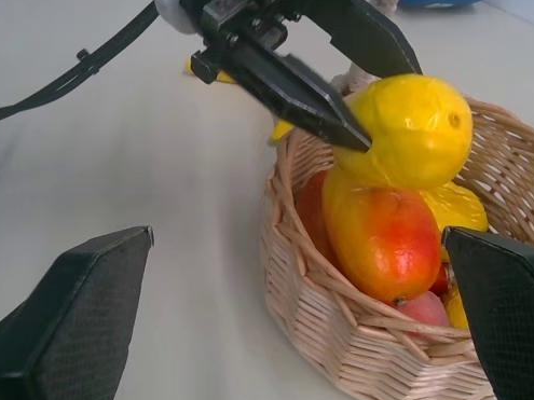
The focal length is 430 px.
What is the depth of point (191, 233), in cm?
32.7
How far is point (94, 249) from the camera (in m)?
0.077
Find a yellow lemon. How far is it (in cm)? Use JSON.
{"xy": [416, 129], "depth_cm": 17.1}
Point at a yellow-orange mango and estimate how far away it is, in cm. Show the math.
Location: (385, 243)
Opposite edges: (325, 223), (441, 258)
Span in pixels = sqrt((441 - 325)**2 + (258 - 223)**2) = 121 px
Actual span ~ 6.4 cm
Distance = focal length * actual span / span in pixels = 430 * 6.4 / 121 = 22.7 cm
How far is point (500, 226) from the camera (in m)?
0.316
